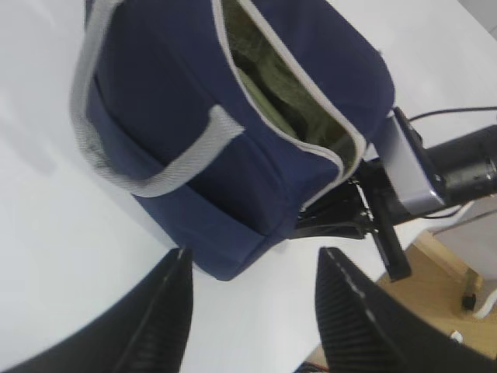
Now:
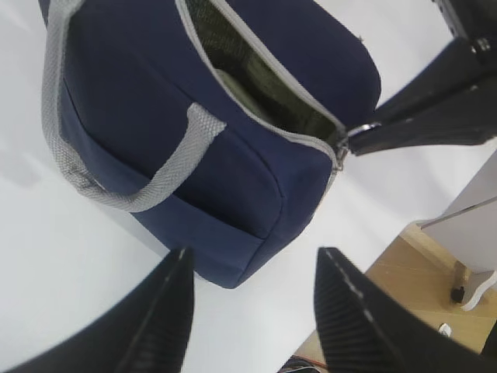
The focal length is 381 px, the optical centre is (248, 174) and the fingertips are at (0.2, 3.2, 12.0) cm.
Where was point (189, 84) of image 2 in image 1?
[215, 86]
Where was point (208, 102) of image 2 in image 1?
[230, 105]
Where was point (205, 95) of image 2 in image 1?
[227, 99]
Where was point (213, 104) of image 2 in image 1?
[234, 108]
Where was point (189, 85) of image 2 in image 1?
[214, 87]
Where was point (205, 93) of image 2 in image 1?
[228, 96]
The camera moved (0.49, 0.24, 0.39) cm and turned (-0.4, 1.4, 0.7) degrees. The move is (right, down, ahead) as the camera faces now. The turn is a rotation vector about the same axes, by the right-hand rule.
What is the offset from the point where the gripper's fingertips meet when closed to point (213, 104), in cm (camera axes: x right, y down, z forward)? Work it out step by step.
Same point in image 1: (234, 108)
Lens distortion: small, but the shift is too small to rely on once the turn is undone
Estimated depth ≈ 17.9 cm
Right of the camera = (x − centre x) × depth / focal length = (213 − 248) × 17.9 / 381 = -1.6 cm
Down from the camera = (y − centre y) × depth / focal length = (104 − 174) × 17.9 / 381 = -3.3 cm
From the fingertips = (right, down, depth) − fingertips = (-1.6, -3.3, 17.9) − (0.2, 3.2, 12.0) = (-1.8, -6.5, 5.9) cm
Would the fingertips close on that exact spot? no
